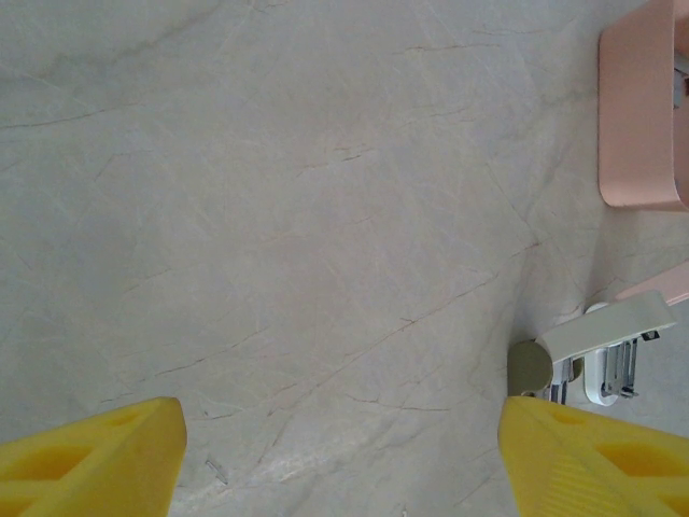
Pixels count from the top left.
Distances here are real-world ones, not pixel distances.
How far is point [429, 159] from point [486, 335]? Roughly is fine. Say it as you would aloud.
Ten centimetres
Guess how far point [534, 51] is from the lens. Roughly is fine. Say it as you would aloud.
Twenty-four centimetres
Of point [429, 159] and point [234, 466], which one is farther from the camera?
Point [429, 159]
Distance of point [544, 55] from the lens? Roughly is fine. Say it as you would aloud.
Twenty-four centimetres
If I'm looking through this camera, how far away is point [552, 450]? Roughly is fine. Say it as you would aloud.
Seven centimetres
Tell me which of point [486, 335] and point [37, 464] sits nearer to the lens.
Point [37, 464]
Please compute the straight-line distance between point [234, 466] and point [534, 51]. Roughly is fine. Say it as you would aloud.
Twenty-six centimetres
how far is it point [544, 55] to point [552, 450]
Roughly is fine. Say it as you would aloud.
Twenty-four centimetres
